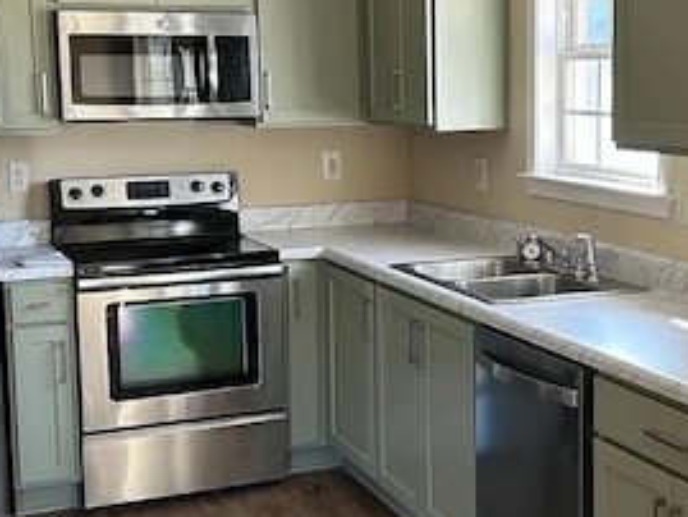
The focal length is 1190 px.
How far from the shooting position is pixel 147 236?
4836 millimetres

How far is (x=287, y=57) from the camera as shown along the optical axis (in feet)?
15.6

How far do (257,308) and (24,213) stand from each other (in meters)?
1.03

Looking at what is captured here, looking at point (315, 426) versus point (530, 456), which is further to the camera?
point (315, 426)

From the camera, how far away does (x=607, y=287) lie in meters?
3.68

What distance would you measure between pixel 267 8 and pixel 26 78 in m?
0.96

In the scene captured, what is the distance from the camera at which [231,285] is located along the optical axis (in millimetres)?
4436

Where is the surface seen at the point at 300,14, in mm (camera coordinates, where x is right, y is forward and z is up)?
(-172, 4767, 979)

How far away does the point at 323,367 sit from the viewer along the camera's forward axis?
4.68 metres

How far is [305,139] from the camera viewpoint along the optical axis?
515 cm

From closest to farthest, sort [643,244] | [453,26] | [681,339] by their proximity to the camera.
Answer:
[681,339] < [643,244] < [453,26]

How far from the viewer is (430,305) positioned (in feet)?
12.1

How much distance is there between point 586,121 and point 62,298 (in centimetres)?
193

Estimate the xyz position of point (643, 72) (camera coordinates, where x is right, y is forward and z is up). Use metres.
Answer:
(0.76, 2.99, 0.47)

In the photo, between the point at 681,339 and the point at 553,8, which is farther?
the point at 553,8

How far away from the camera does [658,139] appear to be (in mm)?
2954

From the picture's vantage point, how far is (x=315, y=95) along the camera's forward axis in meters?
4.82

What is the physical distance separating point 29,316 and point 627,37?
2.32 metres

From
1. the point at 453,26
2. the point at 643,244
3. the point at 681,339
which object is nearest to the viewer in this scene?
the point at 681,339

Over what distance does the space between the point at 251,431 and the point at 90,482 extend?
0.61 meters

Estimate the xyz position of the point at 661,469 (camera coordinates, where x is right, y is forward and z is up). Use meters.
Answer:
(0.69, 2.57, -0.46)

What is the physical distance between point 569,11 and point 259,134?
61.5 inches

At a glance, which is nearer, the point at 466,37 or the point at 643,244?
the point at 643,244
